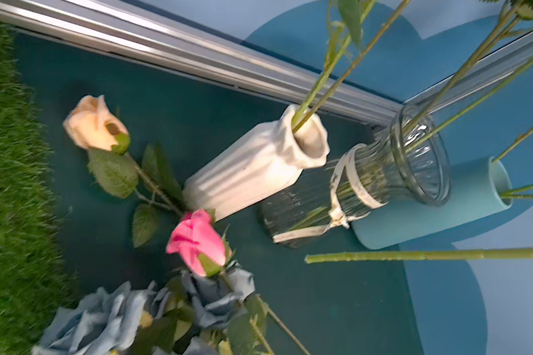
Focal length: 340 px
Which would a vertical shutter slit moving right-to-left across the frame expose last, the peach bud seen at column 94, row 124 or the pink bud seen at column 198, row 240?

The peach bud.

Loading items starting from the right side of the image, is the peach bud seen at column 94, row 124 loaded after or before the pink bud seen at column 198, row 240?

After.

